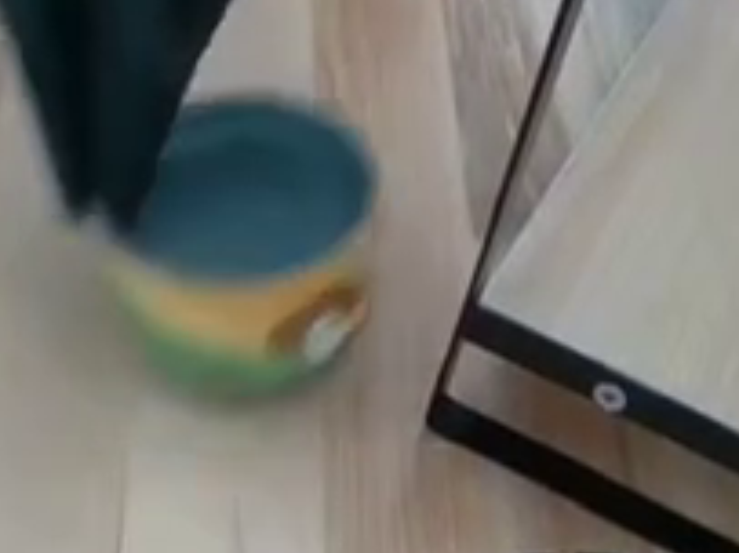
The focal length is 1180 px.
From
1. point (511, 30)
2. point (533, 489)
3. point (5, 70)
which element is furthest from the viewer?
point (511, 30)

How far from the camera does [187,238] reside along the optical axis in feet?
0.857

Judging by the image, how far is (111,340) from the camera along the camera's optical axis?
300 millimetres

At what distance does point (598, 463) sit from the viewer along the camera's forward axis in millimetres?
298

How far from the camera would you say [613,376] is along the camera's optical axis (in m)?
0.258

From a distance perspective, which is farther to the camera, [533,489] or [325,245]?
[533,489]

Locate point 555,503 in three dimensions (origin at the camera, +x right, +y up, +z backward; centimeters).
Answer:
(4.7, -5.7, -28.9)

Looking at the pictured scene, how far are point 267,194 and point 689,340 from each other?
10.2 cm

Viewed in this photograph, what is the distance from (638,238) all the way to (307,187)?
83 millimetres

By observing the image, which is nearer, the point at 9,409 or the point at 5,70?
the point at 9,409

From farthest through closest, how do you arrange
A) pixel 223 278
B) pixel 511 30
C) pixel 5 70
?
pixel 511 30, pixel 5 70, pixel 223 278

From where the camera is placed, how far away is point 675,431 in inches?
10.12

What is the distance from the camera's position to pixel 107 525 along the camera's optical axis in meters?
0.263

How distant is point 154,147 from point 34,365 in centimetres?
6.9

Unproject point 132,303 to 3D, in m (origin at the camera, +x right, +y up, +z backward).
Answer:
(-0.054, -0.007, -0.276)

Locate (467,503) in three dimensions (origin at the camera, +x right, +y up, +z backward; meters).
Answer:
(0.024, -0.056, -0.283)

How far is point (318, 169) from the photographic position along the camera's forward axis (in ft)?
0.889

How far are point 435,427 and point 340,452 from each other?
26mm

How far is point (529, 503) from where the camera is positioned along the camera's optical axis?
28.7 centimetres

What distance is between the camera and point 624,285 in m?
0.277

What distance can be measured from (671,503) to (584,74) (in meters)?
0.171

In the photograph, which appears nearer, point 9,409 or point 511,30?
point 9,409

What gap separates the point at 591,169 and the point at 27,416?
152 millimetres
